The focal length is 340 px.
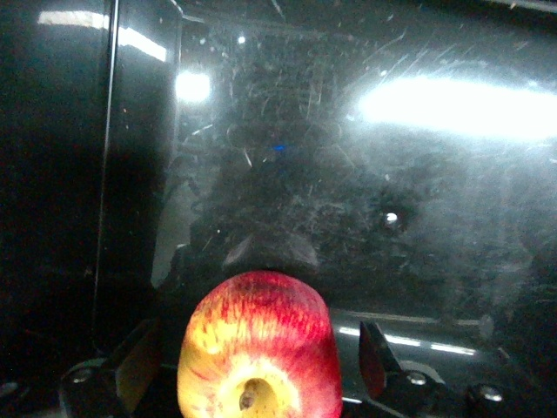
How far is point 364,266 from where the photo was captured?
178 mm

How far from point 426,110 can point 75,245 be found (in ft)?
0.60

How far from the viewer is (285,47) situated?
0.513ft

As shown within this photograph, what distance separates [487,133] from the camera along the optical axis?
161 millimetres

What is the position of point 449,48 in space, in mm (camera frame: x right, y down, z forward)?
(77, -75, 153)

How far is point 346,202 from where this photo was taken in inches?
6.72

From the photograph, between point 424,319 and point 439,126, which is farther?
point 424,319

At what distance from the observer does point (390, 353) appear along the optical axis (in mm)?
122

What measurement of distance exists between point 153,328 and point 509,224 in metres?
0.18

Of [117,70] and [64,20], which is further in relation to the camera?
[117,70]

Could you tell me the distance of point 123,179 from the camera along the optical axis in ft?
0.57

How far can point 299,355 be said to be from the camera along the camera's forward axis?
0.389 feet

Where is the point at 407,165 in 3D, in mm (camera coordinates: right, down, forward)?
(62, -23, 165)

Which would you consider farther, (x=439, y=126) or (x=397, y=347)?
(x=397, y=347)

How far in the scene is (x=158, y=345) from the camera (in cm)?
15.0

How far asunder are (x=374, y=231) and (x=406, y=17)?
0.10 m

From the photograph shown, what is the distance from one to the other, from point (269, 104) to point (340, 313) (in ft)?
0.38

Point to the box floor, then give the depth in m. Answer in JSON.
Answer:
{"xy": [365, 173], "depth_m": 0.167}
